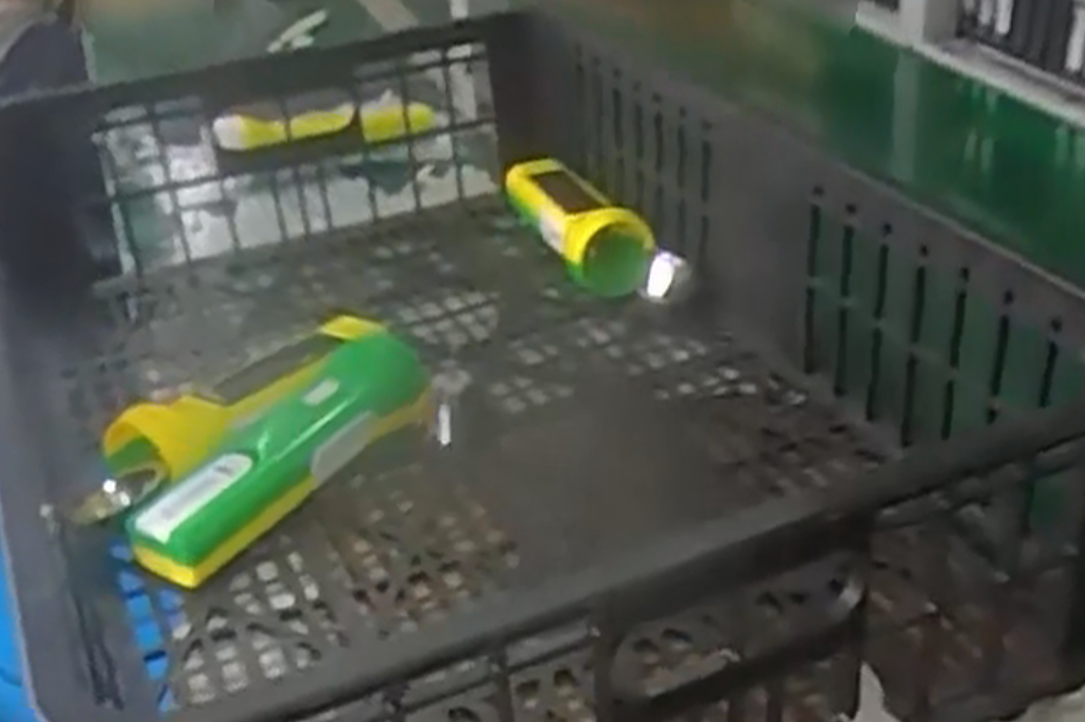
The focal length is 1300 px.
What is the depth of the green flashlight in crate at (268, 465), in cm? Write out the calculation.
Edge pixels: (128, 546), (405, 340)
Real size ~ 16.7 cm
Apparent size = sqrt((405 - 128)**2 + (546 - 340)**2) = 345 px
Depth = focal length * real size / apparent size = 1300 * 16.7 / 345 = 62.9 cm
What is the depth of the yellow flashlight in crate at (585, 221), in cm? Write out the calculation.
Edge pixels: (521, 161), (659, 302)
Real size ~ 12.3 cm
Apparent size = sqrt((659 - 521)**2 + (302 - 161)**2) = 197 px
Depth = focal length * real size / apparent size = 1300 * 12.3 / 197 = 81.2 cm
